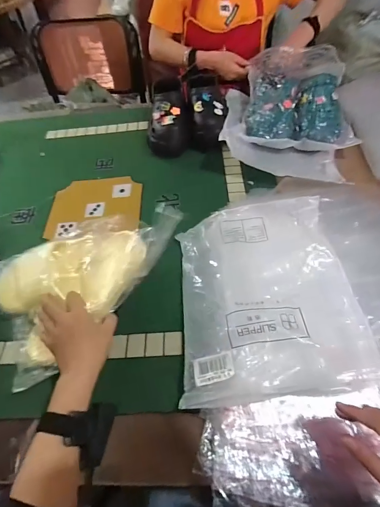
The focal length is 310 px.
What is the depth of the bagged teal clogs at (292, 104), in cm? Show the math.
Edge pixels: (245, 134), (354, 135)
True size ≈ 28.2 cm
Size in the image = √((354 − 245)² + (135 − 134)²) = 109 px
Depth = focal length × true size ÷ size in the image = 310 × 28.2 ÷ 109 = 80.2 cm
